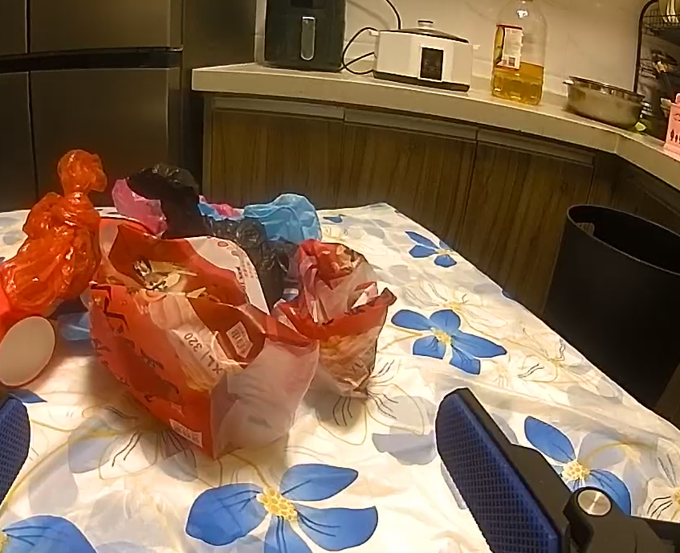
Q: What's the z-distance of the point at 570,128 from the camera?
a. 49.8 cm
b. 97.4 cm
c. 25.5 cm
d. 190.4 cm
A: b
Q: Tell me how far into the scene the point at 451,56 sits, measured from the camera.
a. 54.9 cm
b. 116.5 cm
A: b
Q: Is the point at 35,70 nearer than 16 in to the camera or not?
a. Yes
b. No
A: b
